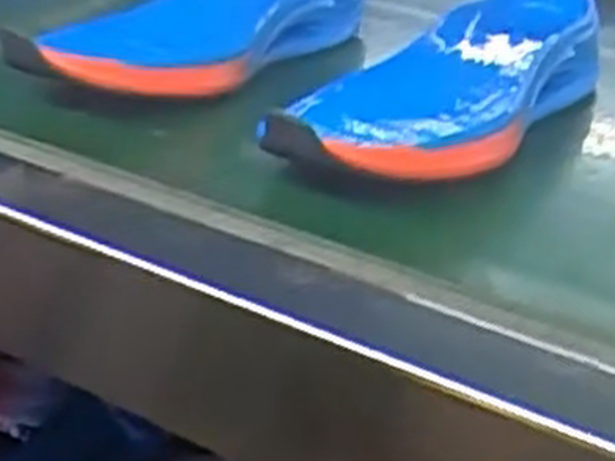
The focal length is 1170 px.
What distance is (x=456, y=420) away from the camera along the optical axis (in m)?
0.54

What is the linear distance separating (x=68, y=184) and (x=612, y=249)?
23.2 centimetres

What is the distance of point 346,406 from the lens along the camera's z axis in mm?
543

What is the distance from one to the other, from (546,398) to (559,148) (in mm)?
229

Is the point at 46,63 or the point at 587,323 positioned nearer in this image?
the point at 587,323

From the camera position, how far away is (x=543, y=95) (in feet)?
1.83

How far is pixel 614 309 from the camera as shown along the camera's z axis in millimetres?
416

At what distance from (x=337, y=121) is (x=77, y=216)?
119 mm

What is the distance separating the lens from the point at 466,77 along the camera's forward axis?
550 mm

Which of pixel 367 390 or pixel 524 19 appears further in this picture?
pixel 524 19

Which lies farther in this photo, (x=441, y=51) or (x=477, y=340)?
(x=441, y=51)

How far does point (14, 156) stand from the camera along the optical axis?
0.53 m

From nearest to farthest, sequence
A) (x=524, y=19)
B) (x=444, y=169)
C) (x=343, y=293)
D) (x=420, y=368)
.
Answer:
(x=420, y=368) → (x=343, y=293) → (x=444, y=169) → (x=524, y=19)

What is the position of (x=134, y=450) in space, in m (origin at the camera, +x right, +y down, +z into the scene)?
(-0.141, 0.180, 0.965)

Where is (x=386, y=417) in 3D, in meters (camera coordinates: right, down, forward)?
(0.037, 0.088, 0.545)

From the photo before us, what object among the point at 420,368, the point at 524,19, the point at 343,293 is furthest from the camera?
the point at 524,19

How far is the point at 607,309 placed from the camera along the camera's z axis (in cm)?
41.5

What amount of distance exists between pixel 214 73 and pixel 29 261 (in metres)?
0.14

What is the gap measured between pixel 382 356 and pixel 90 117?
0.847 feet

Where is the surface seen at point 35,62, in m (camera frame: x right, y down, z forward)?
(-0.128, -0.080, 0.566)

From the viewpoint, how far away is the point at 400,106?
1.754 ft

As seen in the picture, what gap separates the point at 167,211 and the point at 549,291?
160mm

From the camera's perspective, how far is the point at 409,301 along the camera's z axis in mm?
414
